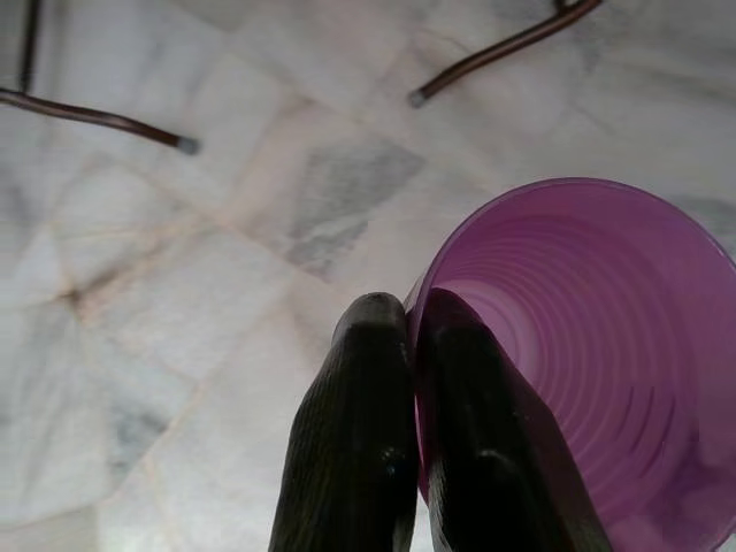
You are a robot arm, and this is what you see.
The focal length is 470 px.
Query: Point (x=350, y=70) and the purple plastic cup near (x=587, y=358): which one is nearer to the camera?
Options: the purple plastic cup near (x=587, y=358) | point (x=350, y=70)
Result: the purple plastic cup near (x=587, y=358)
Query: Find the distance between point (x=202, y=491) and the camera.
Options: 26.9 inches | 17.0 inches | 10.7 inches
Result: 26.9 inches
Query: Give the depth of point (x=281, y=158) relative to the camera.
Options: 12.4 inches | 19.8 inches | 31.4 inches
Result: 31.4 inches
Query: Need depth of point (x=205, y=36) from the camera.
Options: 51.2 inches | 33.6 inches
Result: 33.6 inches
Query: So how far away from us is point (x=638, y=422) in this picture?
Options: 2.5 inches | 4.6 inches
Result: 4.6 inches
